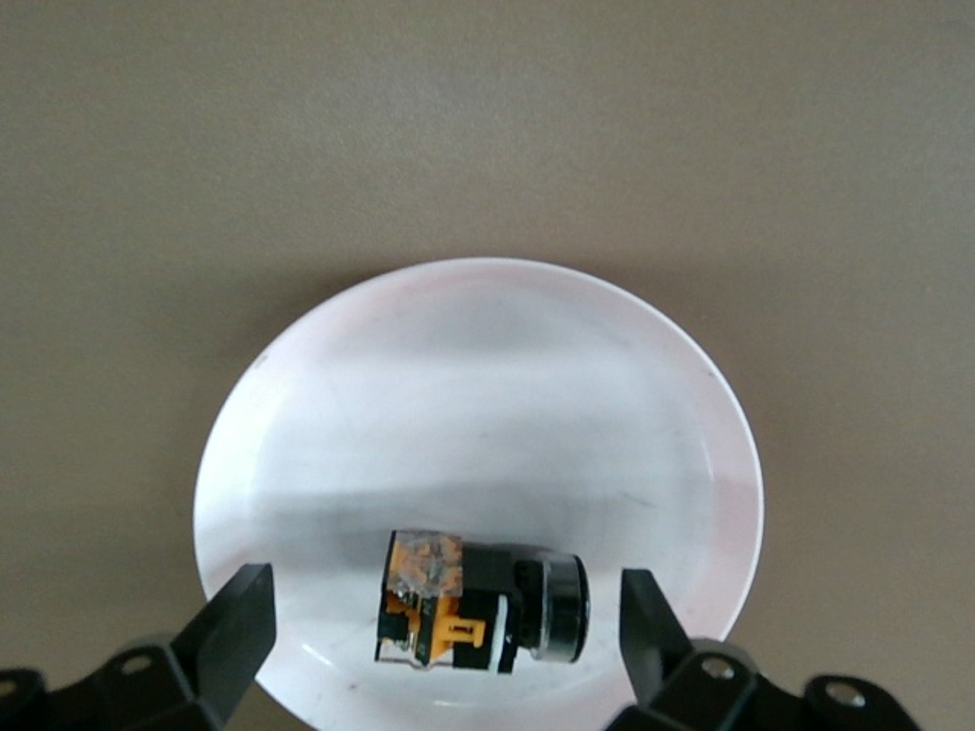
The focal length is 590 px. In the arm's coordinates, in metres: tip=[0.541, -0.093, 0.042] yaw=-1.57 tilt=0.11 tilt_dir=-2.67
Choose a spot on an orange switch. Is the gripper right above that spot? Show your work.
Orange switch: pixel (479, 611)
Where the gripper would land: (452, 508)
Error right in the image ≈ 0.007 m
Error up in the image ≈ -0.020 m
Image right, in the arm's axes = (cos(yaw), sin(yaw)) = (cos(-1.57), sin(-1.57)) = (0.001, -1.000)
Image up, in the arm's axes = (-sin(yaw), cos(yaw)) = (1.000, 0.001)
Move = error right * image right + error up * image up = 0.007 * (0.001, -1.000) + (-0.020) * (1.000, 0.001) = (-0.020, -0.007) m
New position = tip + move = (0.541, -0.093) + (-0.020, -0.007) = (0.521, -0.100) m
Length of the move = sqrt((-0.020)^2 + (-0.007)^2) = 0.021 m
Lined up (within 0.02 m)? 0.021 >= 0.02, so no
